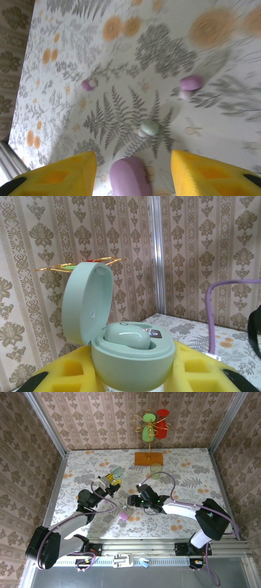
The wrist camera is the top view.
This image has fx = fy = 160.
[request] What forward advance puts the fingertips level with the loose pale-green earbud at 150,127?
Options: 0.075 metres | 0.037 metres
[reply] 0.075 metres
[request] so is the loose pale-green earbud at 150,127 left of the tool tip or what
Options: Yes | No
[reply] No
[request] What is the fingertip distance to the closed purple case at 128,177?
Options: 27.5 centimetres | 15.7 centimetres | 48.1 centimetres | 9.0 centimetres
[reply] 9.0 centimetres
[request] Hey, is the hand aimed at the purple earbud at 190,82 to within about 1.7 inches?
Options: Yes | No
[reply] No
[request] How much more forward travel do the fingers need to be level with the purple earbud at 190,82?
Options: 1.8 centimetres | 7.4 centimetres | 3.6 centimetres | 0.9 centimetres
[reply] 7.4 centimetres
